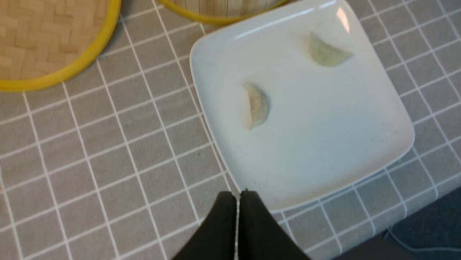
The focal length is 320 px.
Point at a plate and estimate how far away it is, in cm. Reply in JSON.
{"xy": [335, 133], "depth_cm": 41.3}
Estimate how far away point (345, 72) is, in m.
0.433
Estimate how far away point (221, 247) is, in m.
0.078
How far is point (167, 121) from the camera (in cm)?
40.7
